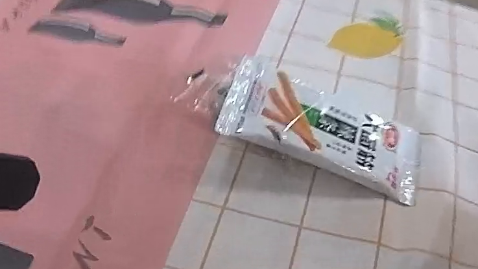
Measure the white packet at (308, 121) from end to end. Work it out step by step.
True size ≈ 13.7 cm
Edge pixels: (227, 90), (418, 164)
Apparent size = √((418 − 227)² + (164 − 90)²) = 205 px
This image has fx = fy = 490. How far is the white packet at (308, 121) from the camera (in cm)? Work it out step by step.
Depth = focal length × true size ÷ apparent size = 490 × 13.7 ÷ 205 = 32.7 cm
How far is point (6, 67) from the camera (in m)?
0.350
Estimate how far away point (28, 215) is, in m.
0.274
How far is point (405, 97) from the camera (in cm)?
36.7
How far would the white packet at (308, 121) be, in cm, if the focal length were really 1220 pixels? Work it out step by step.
Depth = focal length × true size ÷ apparent size = 1220 × 13.7 ÷ 205 = 81.5 cm
